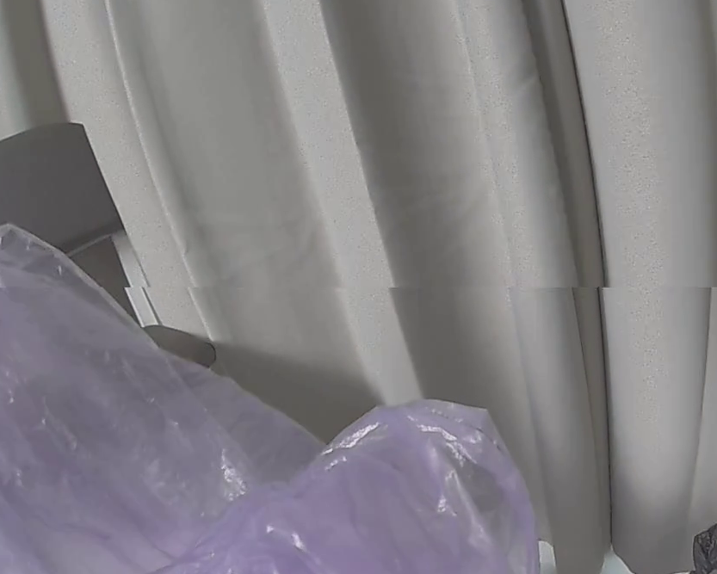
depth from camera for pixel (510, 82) About 30.7 centimeters.
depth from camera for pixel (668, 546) About 36.5 centimeters.
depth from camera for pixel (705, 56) About 25.6 centimeters.
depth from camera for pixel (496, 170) About 33.6 centimeters.
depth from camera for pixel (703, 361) About 30.7 centimeters.
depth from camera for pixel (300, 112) About 48.1 centimeters.
